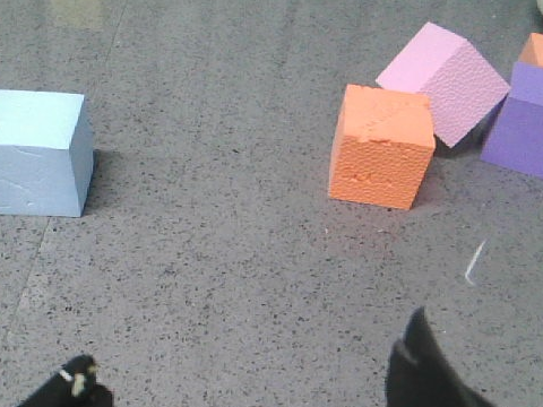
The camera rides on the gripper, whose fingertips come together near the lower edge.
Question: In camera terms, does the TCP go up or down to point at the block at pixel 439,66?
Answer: up

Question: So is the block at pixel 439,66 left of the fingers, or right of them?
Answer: right

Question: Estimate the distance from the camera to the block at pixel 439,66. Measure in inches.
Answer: 16 inches

